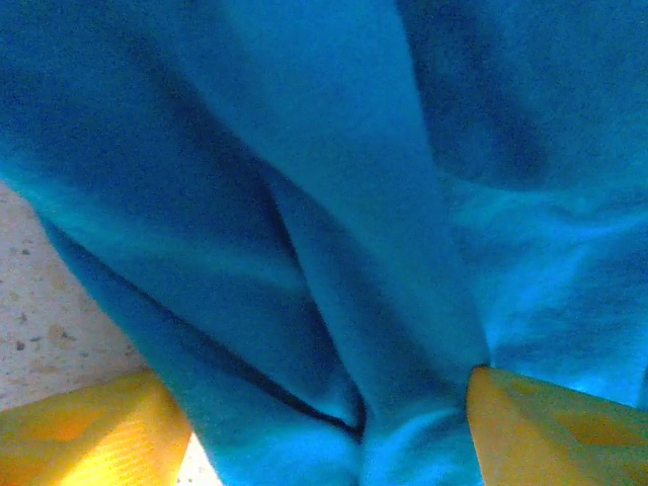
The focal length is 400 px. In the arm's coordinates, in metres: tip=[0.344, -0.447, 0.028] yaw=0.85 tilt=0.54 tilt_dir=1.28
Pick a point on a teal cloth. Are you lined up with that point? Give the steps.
Teal cloth: at (334, 207)
Spot straight below the gripper: (329, 387)
Error right in the image: about -0.005 m
Error up in the image: about 0.045 m
Image right, in the arm's axes = (cos(yaw), sin(yaw)) = (cos(0.85), sin(0.85)) = (0.660, 0.751)
Image up, in the arm's axes = (-sin(yaw), cos(yaw)) = (-0.751, 0.660)
Move = error right * image right + error up * image up = -0.005 * (0.660, 0.751) + 0.045 * (-0.751, 0.660) = (-0.037, 0.026) m
New position = tip + move = (0.344, -0.447) + (-0.037, 0.026) = (0.307, -0.421) m
Length of the move = sqrt((-0.037)^2 + 0.026^2) = 0.045 m
Lined up (within 0.02 m)? 0.045 >= 0.02, so no
